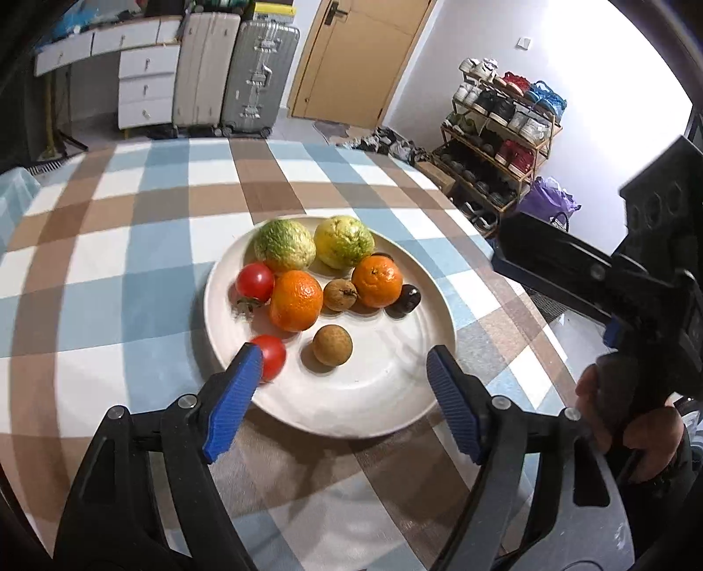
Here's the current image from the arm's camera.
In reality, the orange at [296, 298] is 1.3 inches wide.
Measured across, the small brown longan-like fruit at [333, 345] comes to 1.0 inches.
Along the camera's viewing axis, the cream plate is 7.2 inches out.
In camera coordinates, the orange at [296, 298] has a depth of 6.6 inches.
